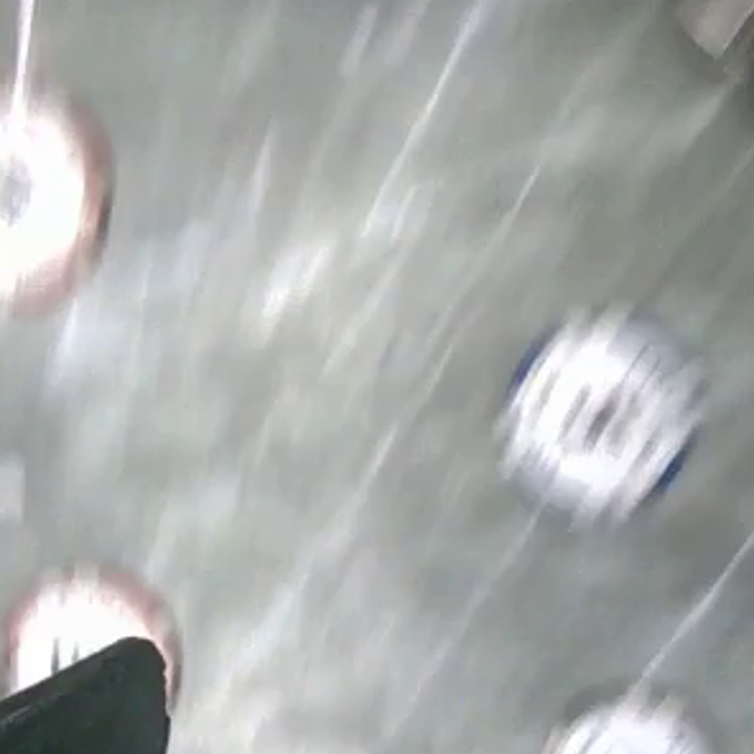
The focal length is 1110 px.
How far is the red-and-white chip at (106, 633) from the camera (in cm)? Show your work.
Physical span ≈ 3.9 cm
Opposite edges: (8, 627), (176, 638)
Apparent span = √((176 - 8)² + (638 - 627)²) = 168 px
Distance = focal length × physical span / apparent span = 1110 × 3.9 / 168 = 25.8 cm
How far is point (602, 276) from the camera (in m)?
0.229
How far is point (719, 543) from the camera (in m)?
0.236
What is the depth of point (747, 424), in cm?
23.2
